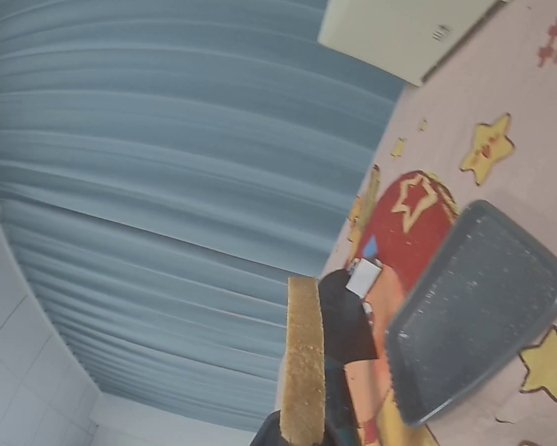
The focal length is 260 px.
Prompt: Is the spot at (303, 87) or the spot at (167, 291) the nearer one? Answer in a sentence.
Response: In this photo, of the spot at (303, 87) and the spot at (167, 291), the one closer to the camera is the spot at (303, 87).

Prompt: Can you measure the spot at (64, 289) to the spot at (525, 161)? Answer in a sentence.
Response: The spot at (64, 289) and the spot at (525, 161) sit about 239 centimetres from each other.

Prompt: What's the depth to the spot at (83, 359)? Answer in a sentence.
Response: The camera sees the spot at (83, 359) at a depth of 233 centimetres.

Prompt: I need to know if the spot at (525, 161) is closer than 7.2 centimetres to the camera. Yes or no?
Response: no

Prompt: For the spot at (304, 68) and the spot at (64, 289), whose distance to the camera is larger? Answer in a sentence.
Response: Of the spot at (304, 68) and the spot at (64, 289), the one with the larger depth is the spot at (64, 289).

Prompt: What's the depth of the spot at (130, 285) in this frame? Answer in a sentence.
Response: Seen from the camera, the spot at (130, 285) lies at a depth of 148 centimetres.

Prompt: The spot at (83, 359) to the spot at (304, 68), how far? Answer in a sentence.
Response: A string stretched from the spot at (83, 359) to the spot at (304, 68) would measure 344 centimetres.

